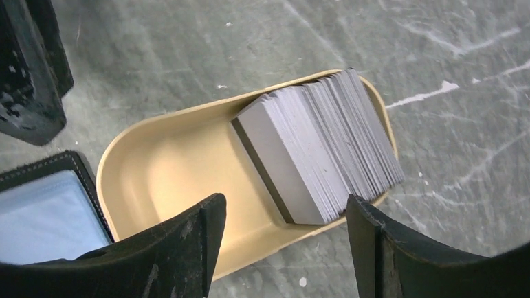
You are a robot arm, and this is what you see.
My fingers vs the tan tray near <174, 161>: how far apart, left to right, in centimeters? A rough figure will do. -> left 8
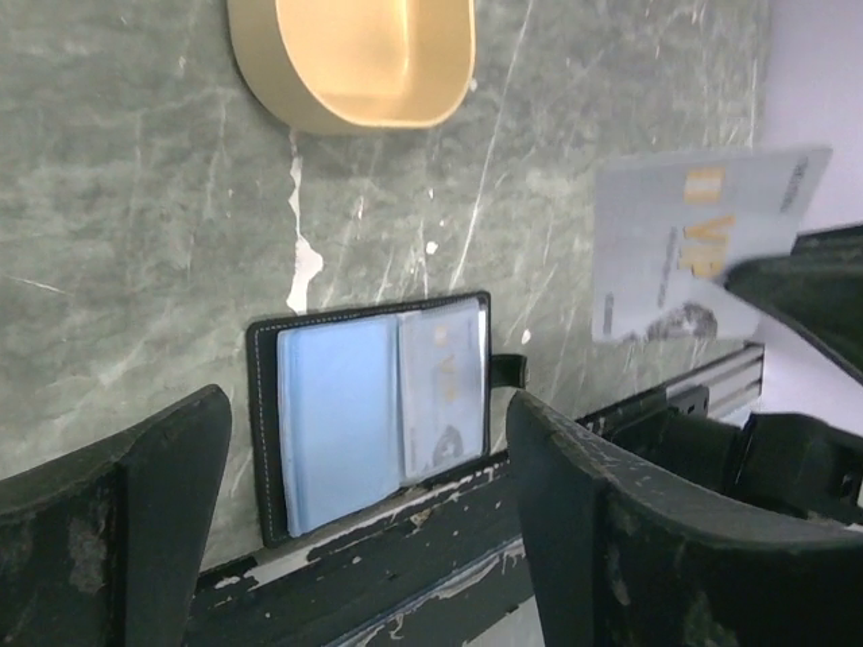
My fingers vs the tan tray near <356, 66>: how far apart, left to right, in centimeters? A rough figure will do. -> left 1
